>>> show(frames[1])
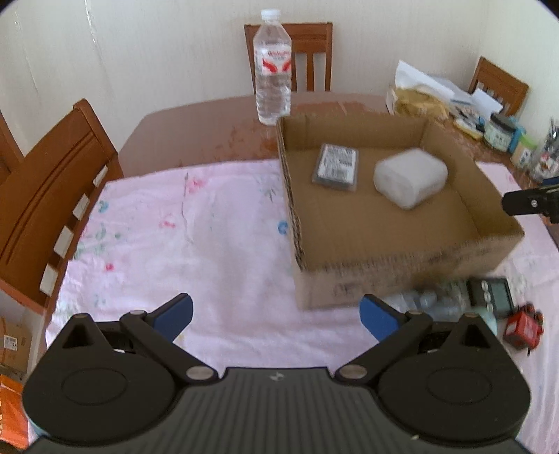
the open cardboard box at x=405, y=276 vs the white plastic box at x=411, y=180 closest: open cardboard box
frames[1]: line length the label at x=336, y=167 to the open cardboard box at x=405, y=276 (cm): 17.9
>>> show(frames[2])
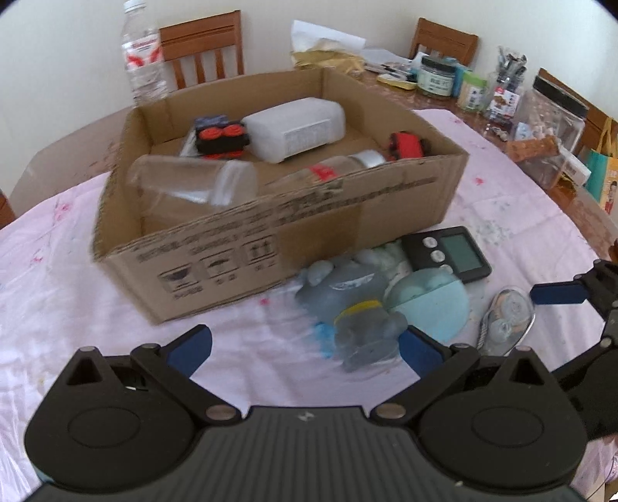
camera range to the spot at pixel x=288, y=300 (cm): 19.2
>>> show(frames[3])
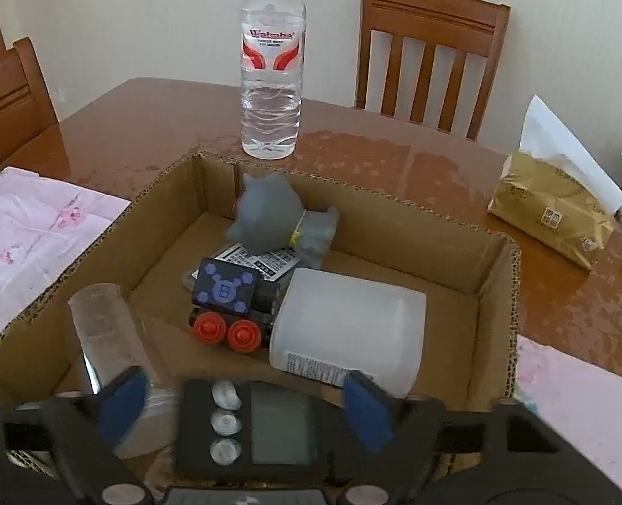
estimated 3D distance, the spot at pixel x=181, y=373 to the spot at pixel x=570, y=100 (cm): 118.8
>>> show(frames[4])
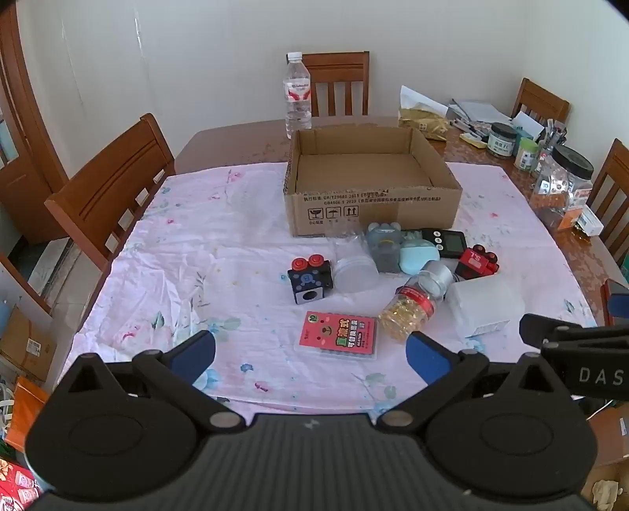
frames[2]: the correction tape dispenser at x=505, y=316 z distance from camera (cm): 17.6
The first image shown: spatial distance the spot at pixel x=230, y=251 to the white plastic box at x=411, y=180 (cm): 21.8
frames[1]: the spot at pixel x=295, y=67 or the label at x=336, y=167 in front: label at x=336, y=167
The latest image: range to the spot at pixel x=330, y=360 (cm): 29.7
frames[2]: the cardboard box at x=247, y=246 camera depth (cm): 15.4
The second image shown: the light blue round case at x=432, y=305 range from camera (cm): 16.1
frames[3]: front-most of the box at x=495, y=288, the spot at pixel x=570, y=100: box at x=495, y=288
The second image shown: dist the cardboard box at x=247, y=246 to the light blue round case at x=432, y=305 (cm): 11.4
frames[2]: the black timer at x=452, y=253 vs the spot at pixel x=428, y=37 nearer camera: black timer at x=452, y=253
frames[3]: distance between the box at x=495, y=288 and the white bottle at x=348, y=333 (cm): 12.2
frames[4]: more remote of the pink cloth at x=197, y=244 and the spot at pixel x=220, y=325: pink cloth at x=197, y=244
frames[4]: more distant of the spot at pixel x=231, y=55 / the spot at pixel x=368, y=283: spot at pixel x=231, y=55
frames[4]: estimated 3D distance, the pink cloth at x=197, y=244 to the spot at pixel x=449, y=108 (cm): 139.2
